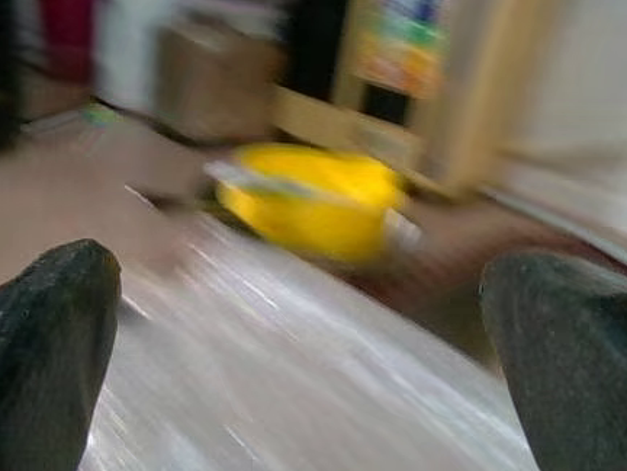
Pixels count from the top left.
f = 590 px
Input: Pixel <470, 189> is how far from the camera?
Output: 59.0cm, roughly.
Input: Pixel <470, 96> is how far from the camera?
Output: 51.1cm, roughly.
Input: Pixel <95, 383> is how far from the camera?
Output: 8.8cm, roughly.
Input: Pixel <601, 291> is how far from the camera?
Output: 8.1cm, roughly.
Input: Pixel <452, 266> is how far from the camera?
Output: 47.1cm, roughly.
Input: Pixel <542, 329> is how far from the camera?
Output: 8.6cm, roughly.
